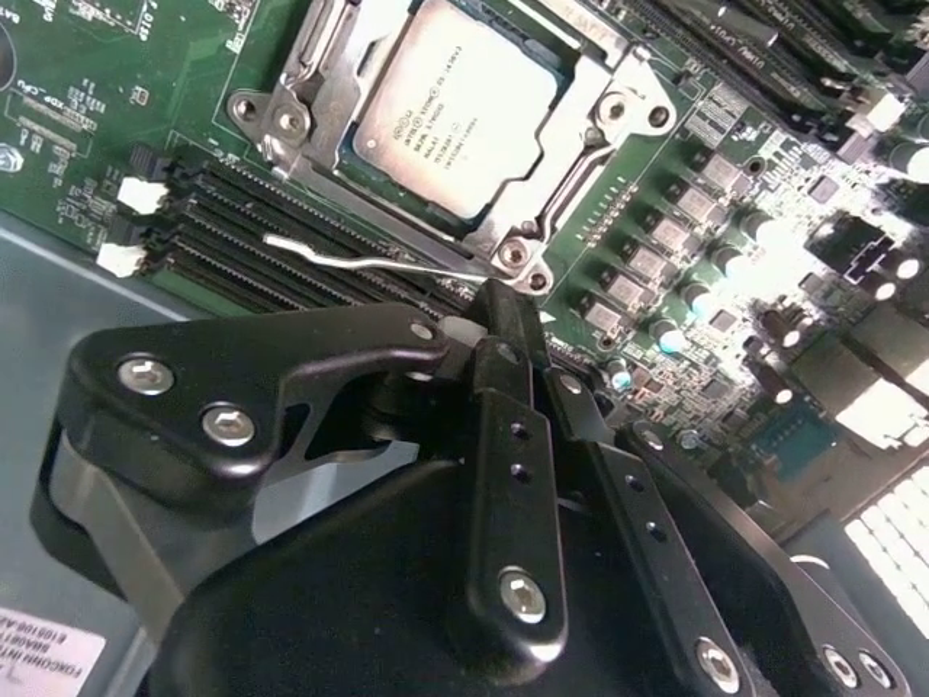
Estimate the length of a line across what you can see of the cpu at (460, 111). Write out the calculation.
Physical span ≈ 4.4 cm
Endpoints: (413, 191), (505, 38)
Span in the image = √((505 − 413)² + (191 − 38)²) = 179 px
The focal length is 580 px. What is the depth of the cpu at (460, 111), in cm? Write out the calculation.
Distance from the camera = focal length × physical span ÷ span in the image = 580 × 4.4 ÷ 179 = 14.3 cm
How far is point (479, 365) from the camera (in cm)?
11.2
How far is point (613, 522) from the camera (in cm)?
8.3
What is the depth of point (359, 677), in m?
0.055
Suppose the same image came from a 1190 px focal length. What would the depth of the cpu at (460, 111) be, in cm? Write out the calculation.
Distance from the camera = focal length × physical span ÷ span in the image = 1190 × 4.4 ÷ 179 = 29.3 cm
